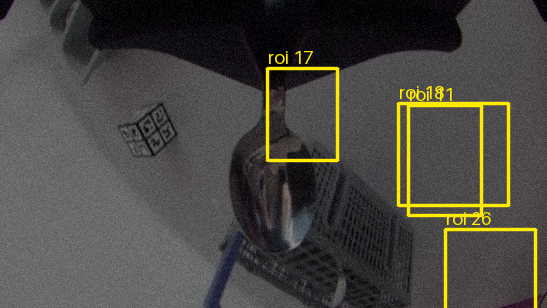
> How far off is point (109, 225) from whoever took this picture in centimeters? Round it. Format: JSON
{"estimate_cm": 54}
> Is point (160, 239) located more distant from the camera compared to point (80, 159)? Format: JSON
{"estimate": true}
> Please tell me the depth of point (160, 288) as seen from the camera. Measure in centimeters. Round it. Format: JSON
{"estimate_cm": 59}
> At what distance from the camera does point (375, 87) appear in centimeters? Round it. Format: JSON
{"estimate_cm": 24}
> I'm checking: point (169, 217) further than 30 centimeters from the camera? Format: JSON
{"estimate": true}
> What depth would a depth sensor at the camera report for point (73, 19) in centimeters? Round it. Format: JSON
{"estimate_cm": 25}
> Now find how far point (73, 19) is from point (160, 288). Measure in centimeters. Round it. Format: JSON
{"estimate_cm": 66}
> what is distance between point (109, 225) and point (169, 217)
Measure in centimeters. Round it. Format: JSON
{"estimate_cm": 17}
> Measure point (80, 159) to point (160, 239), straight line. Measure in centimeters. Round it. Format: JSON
{"estimate_cm": 31}
